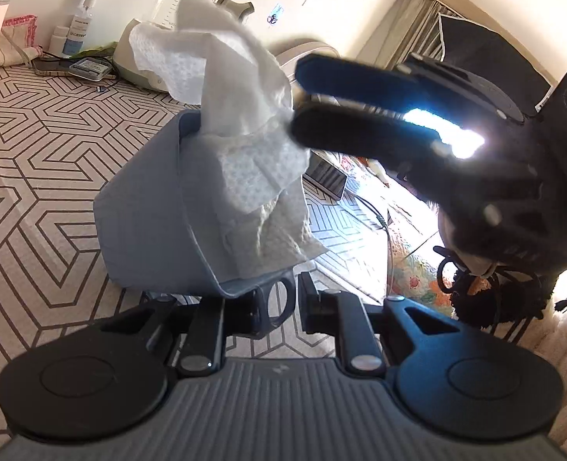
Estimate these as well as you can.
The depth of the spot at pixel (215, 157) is nine centimetres.
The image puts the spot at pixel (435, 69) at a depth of twelve centimetres.
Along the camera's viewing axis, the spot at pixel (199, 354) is seven centimetres out.
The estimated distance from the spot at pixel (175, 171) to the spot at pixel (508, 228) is eleven centimetres.
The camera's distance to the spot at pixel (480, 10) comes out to one hundred sixty-nine centimetres.
